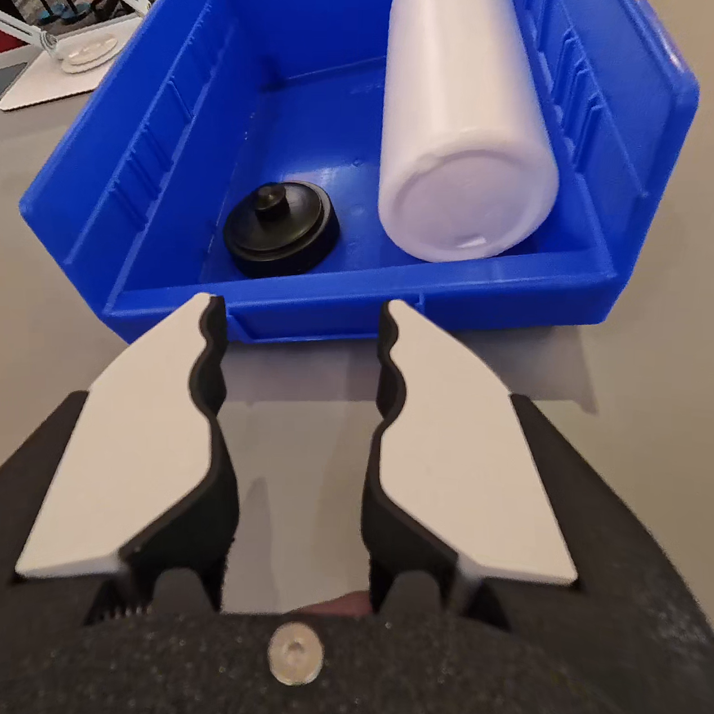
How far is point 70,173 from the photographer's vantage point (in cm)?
17.5

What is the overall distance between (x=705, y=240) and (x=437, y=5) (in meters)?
0.166

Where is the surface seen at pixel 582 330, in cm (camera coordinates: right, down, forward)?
(9.3, -1.2, 20.5)

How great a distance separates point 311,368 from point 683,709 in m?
0.175

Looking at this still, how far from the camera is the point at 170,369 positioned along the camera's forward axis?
9.2 cm

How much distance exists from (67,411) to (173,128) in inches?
8.82

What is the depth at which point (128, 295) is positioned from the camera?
19.2cm

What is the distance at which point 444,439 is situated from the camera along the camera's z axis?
8.4 centimetres

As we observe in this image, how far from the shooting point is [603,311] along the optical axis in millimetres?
170

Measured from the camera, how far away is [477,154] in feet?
0.577

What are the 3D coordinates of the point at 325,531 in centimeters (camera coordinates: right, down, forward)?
(-1.4, 6.7, 17.8)

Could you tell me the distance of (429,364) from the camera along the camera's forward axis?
102 millimetres

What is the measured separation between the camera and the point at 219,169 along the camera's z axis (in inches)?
11.29

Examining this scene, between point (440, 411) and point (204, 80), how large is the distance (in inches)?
11.48

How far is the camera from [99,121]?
19.2 cm

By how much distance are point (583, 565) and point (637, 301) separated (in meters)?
0.173

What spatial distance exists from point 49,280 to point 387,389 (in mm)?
294

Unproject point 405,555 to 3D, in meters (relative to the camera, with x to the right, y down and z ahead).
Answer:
(0.007, 0.030, 0.073)
